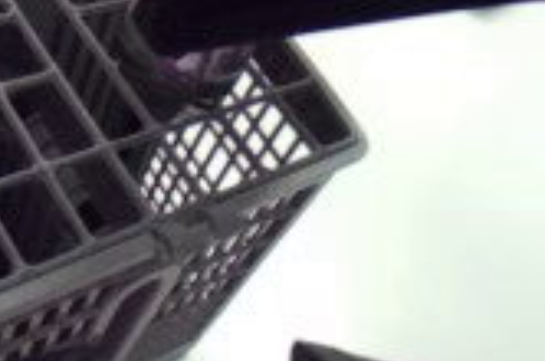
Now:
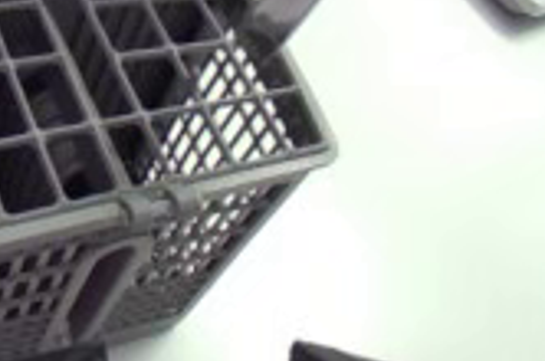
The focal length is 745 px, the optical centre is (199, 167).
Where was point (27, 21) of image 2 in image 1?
[7, 38]
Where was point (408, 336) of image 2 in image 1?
[427, 332]
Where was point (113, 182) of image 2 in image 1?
[139, 211]
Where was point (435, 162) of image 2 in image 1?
[425, 147]
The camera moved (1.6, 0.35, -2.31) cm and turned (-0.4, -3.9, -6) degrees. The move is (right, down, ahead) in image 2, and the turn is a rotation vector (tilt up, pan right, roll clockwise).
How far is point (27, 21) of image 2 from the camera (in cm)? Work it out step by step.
Same point in image 1: (7, 38)
Lens distortion: too large to triangulate
Estimated depth ≈ 18.9 cm
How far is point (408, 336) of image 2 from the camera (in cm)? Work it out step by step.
Same point in image 1: (427, 332)
Lens distortion: too large to triangulate
Estimated depth ≈ 32.2 cm
